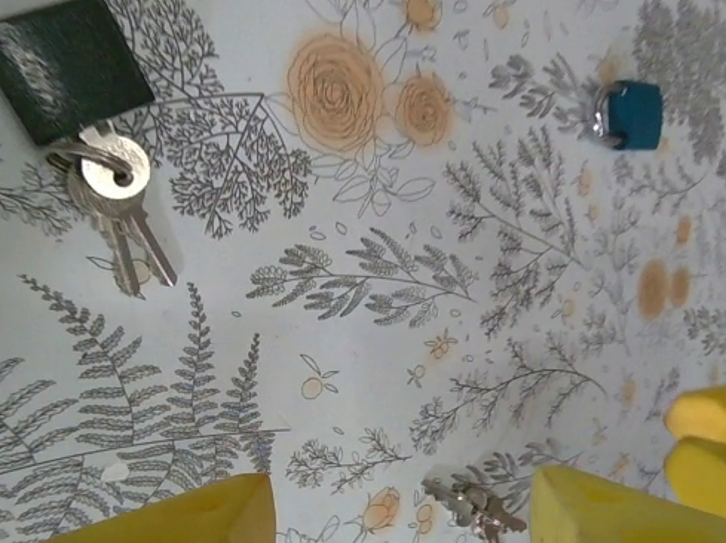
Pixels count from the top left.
In camera coordinates, the table at (357, 301) has a depth of 9 in.
Between pixel (331, 140) and pixel (532, 309), the one closer to the camera is pixel (331, 140).
The camera depth at pixel (181, 205) is 7 in.
The distance from the table at (357, 301) to the padlock at (61, 64) is 5 in.
Of pixel (521, 109) and the padlock at (61, 64), the camera is farther from pixel (521, 109).
Depth comparison of pixel (394, 73) and pixel (262, 195): the farther is pixel (394, 73).
